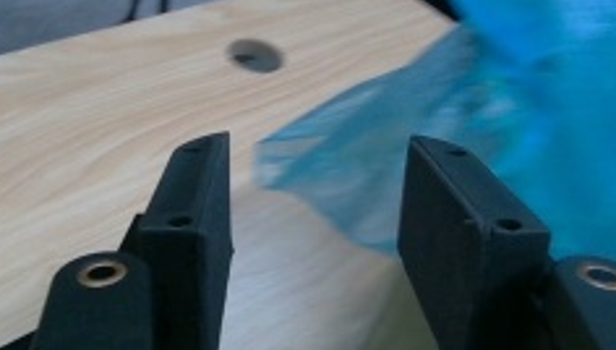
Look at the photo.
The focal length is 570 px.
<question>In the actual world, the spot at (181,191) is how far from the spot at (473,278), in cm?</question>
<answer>4.3 centimeters</answer>
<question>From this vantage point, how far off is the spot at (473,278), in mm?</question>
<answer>77 millimeters</answer>
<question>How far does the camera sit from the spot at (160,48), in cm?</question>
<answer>46.2 centimeters</answer>
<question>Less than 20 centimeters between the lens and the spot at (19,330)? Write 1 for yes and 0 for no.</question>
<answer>0</answer>
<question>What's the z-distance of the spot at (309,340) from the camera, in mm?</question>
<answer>317 millimeters</answer>
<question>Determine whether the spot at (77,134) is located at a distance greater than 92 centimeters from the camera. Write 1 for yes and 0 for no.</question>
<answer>0</answer>
